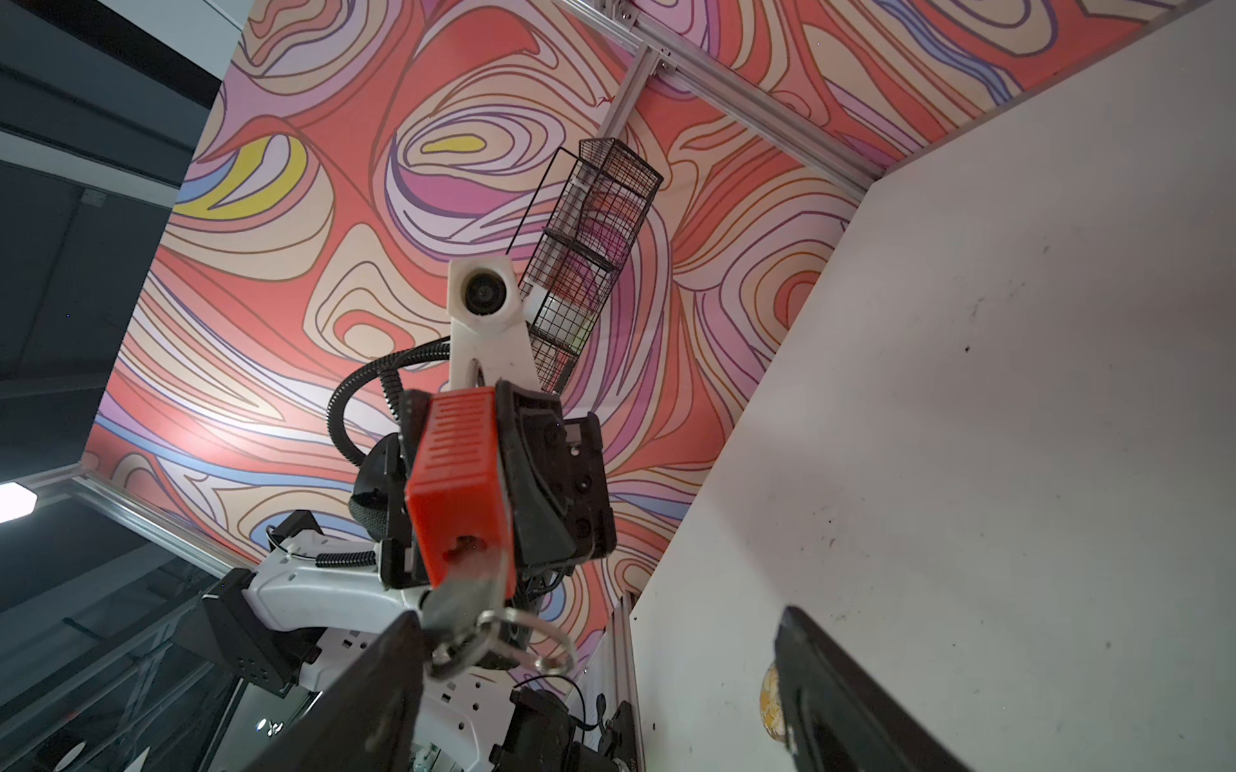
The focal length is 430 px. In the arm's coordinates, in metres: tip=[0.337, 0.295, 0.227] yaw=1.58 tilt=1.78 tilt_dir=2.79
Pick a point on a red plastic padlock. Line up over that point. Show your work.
Red plastic padlock: pixel (458, 481)
Where the gripper would land: (588, 631)
Error right in the picture ≈ 0.009 m (measured parallel to the ground, though from here the point appears left of the landing spot)
Error up in the picture ≈ 0.006 m
Picture right, in the arm's axes = (cos(yaw), sin(yaw)) = (cos(1.58), sin(1.58)) = (-0.009, 1.000)
Picture up, in the arm's axes = (-sin(yaw), cos(yaw)) = (-1.000, -0.009)
Move = error right · picture right + error up · picture up = 0.009 · (-0.009, 1.000) + 0.006 · (-1.000, -0.009) = (-0.006, 0.009) m
Goal = tip + move = (0.337, 0.295) + (-0.006, 0.009) = (0.331, 0.304) m
Length of the move = √((-0.006)² + 0.009²) = 0.011 m
Lined up before the move (within 0.02 m)? 0.011 < 0.02, so yes
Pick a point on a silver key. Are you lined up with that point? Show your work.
Silver key: pixel (468, 587)
Where the gripper would land: (588, 631)
Error right in the picture ≈ -0.010 m
Error up in the picture ≈ 0.007 m
Picture right, in the arm's axes = (cos(yaw), sin(yaw)) = (cos(1.58), sin(1.58)) = (-0.009, 1.000)
Picture up, in the arm's axes = (-sin(yaw), cos(yaw)) = (-1.000, -0.009)
Move = error right · picture right + error up · picture up = -0.010 · (-0.009, 1.000) + 0.007 · (-1.000, -0.009) = (-0.007, -0.010) m
Goal = tip + move = (0.337, 0.295) + (-0.007, -0.010) = (0.330, 0.285) m
Length of the move = √((-0.007)² + (-0.010)²) = 0.012 m
Lined up (within 0.02 m)? 0.012 < 0.02, so yes
